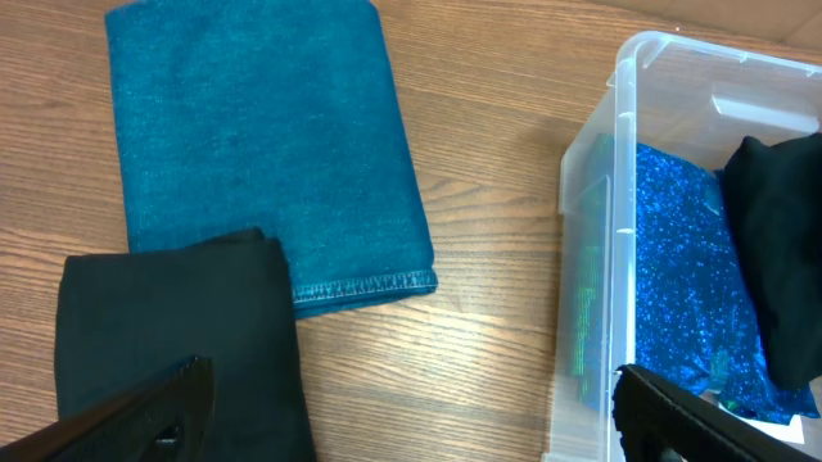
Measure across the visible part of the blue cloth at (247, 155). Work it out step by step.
Actual size ≈ 22.1 cm
Endpoints: (123, 171), (405, 137)
Apparent size = √((405 - 123)² + (171 - 137)²) = 284 px
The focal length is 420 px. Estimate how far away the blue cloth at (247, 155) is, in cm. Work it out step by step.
Depth = focal length · actual size / apparent size = 420 · 22.1 / 284 = 32.7 cm
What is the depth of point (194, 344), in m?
0.26
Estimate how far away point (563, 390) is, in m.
0.33
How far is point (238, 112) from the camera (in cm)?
33.2
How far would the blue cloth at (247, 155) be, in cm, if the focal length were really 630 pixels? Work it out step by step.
Depth = focal length · actual size / apparent size = 630 · 22.1 / 284 = 49.0 cm
